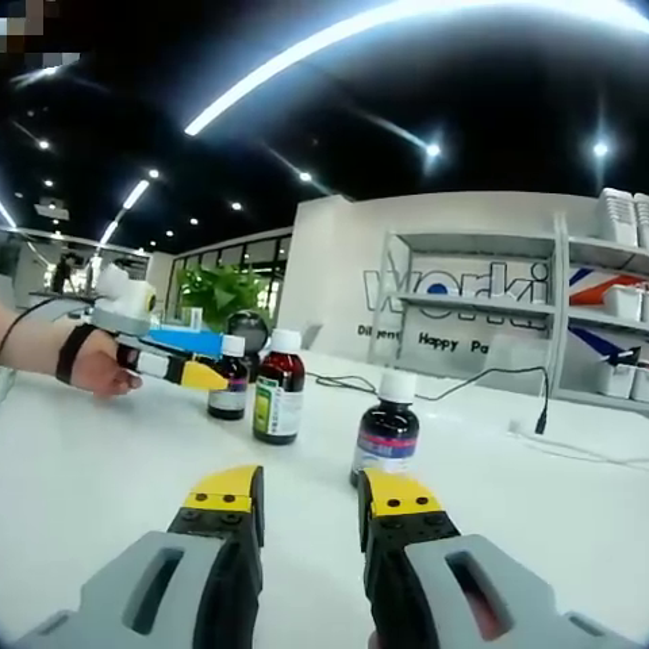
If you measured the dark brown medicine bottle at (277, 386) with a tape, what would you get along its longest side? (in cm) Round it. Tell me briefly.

12 cm end to end.

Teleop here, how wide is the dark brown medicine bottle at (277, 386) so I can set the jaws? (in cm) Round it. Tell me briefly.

It measures about 4 cm.

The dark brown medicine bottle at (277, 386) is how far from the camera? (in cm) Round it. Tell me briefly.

Approximately 27 cm.

